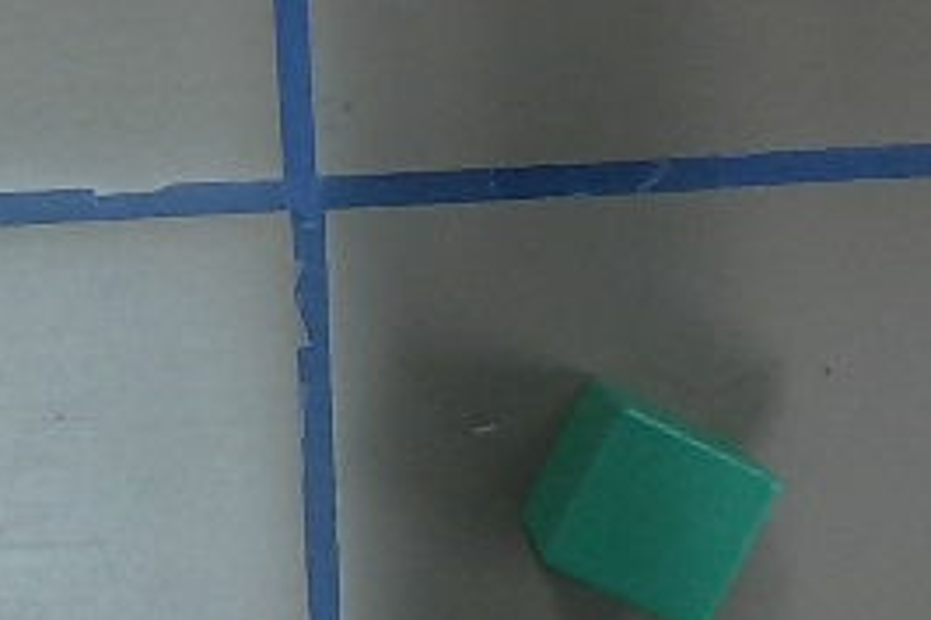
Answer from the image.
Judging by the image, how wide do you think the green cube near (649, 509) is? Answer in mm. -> 60 mm
